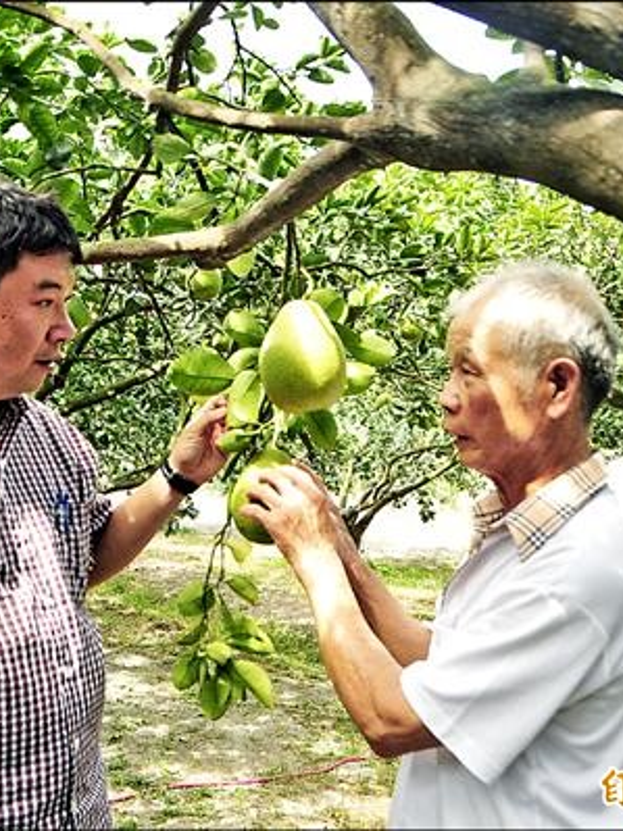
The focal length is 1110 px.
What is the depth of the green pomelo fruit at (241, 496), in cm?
185.3
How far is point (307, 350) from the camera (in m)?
1.681
